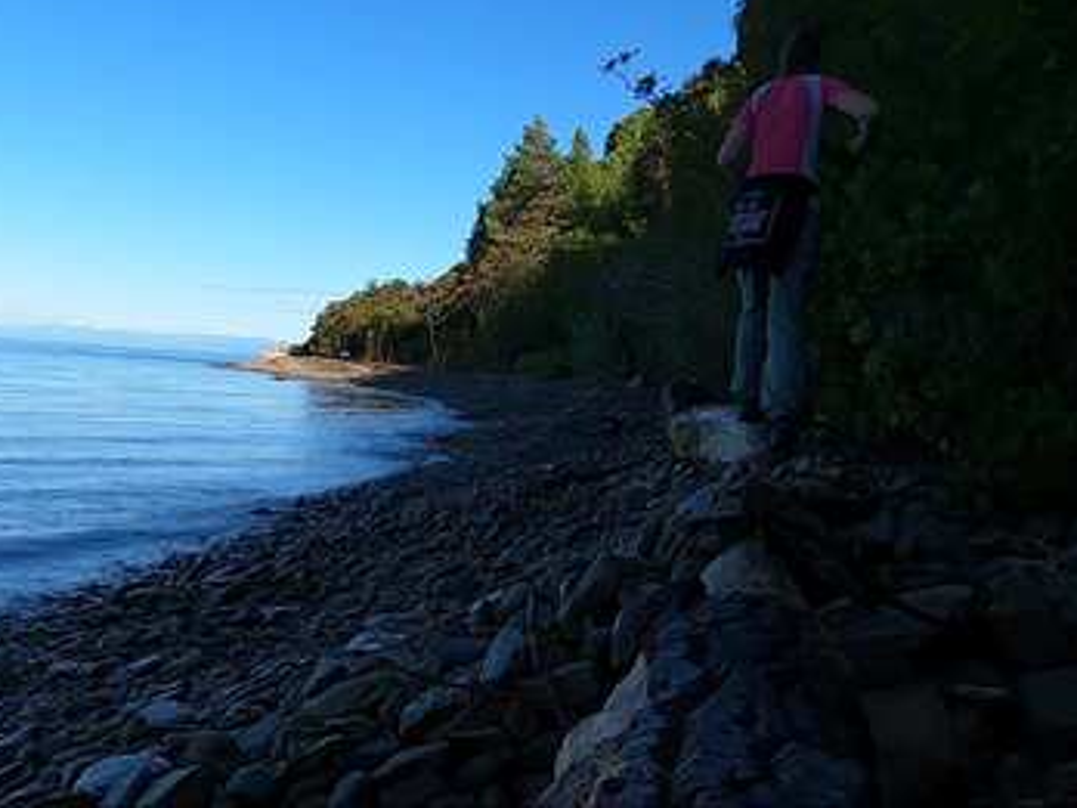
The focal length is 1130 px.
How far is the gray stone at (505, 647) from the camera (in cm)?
381.9
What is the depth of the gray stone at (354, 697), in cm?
392.6
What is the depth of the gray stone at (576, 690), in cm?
343.4
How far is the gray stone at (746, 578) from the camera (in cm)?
343.9
